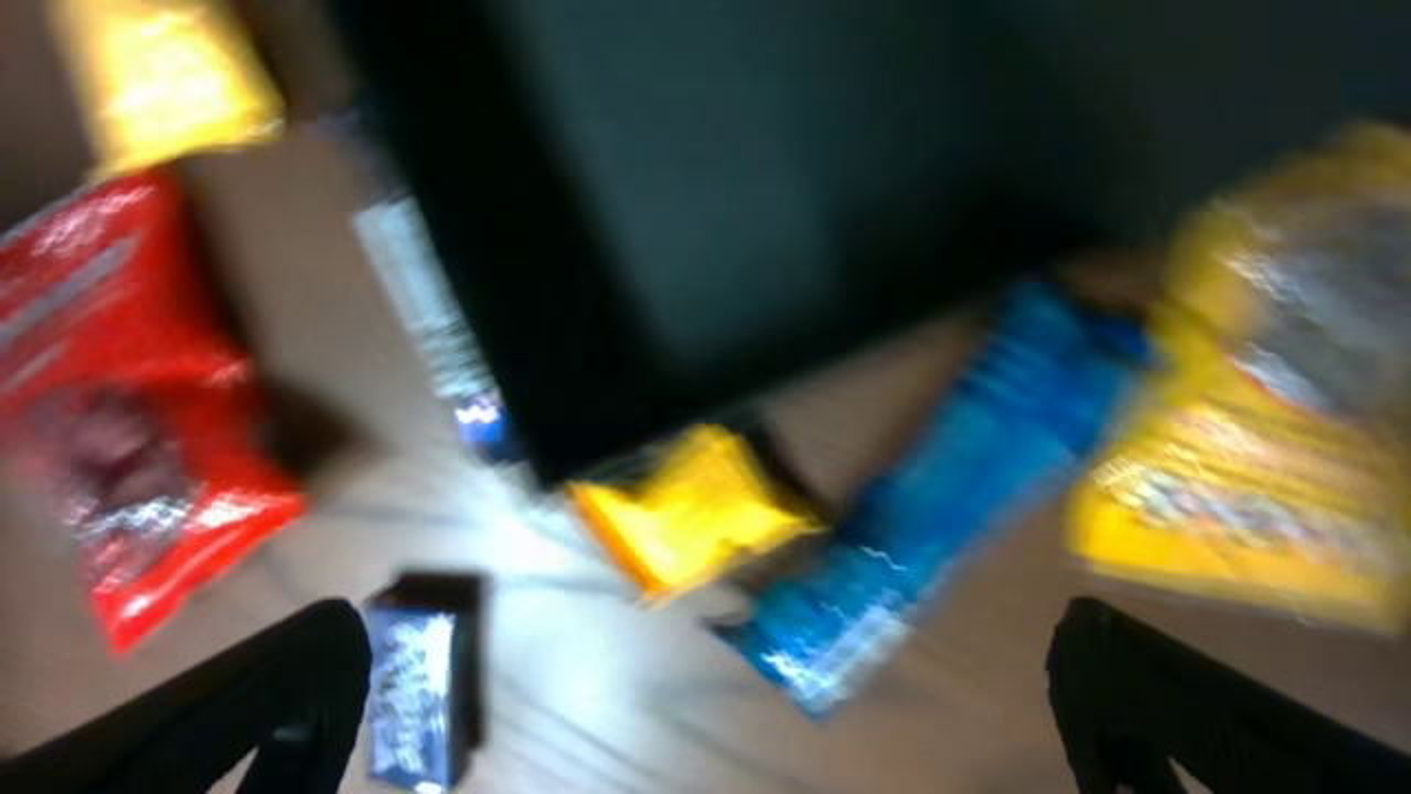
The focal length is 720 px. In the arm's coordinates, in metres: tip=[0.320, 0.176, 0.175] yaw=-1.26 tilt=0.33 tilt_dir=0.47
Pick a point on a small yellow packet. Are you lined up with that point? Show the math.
Small yellow packet: at (702, 519)
Going straight down, the gripper lands at: (725, 445)
Offset right in the picture ≈ -0.008 m
Offset up in the picture ≈ -0.027 m
Picture right, in the arm's axes = (cos(yaw), sin(yaw)) = (cos(-1.26), sin(-1.26)) = (0.306, -0.952)
Picture up, in the arm's axes = (-sin(yaw), cos(yaw)) = (0.952, 0.306)
Move = offset right × picture right + offset up × picture up = -0.008 × (0.306, -0.952) + (-0.027) × (0.952, 0.306) = (-0.028, -0.001) m
Goal = tip + move = (0.320, 0.176) + (-0.028, -0.001) = (0.292, 0.175) m
Length of the move = √((-0.028)² + (-0.001)²) = 0.028 m
Lined up (within 0.02 m)? 0.028 ≥ 0.02, so no
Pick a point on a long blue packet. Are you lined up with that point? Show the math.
Long blue packet: at (1017, 426)
Going straight down, the gripper lands at: (725, 445)
Offset right in the picture ≈ 0.097 m
Offset up in the picture ≈ 0.010 m
Picture right, in the arm's axes = (cos(yaw), sin(yaw)) = (cos(-1.26), sin(-1.26)) = (0.306, -0.952)
Picture up, in the arm's axes = (-sin(yaw), cos(yaw)) = (0.952, 0.306)
Move = offset right × picture right + offset up × picture up = 0.097 × (0.306, -0.952) + 0.010 × (0.952, 0.306) = (0.039, -0.089) m
Goal = tip + move = (0.320, 0.176) + (0.039, -0.089) = (0.359, 0.087) m
Length of the move = √(0.039² + (-0.089)²) = 0.097 m
Lined up (within 0.02 m)? 0.097 ≥ 0.02, so no
